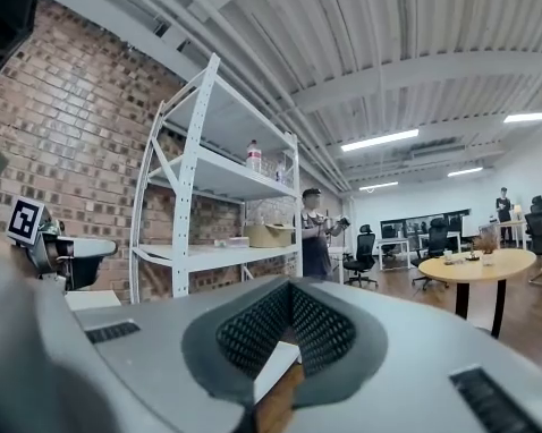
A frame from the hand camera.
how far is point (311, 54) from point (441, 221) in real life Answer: 3.48 meters.
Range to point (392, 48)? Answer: 1.02 meters.
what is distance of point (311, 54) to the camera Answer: 1.33 meters.
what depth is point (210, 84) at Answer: 0.64 meters.
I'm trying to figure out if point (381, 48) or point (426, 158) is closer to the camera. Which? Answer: Point (381, 48).
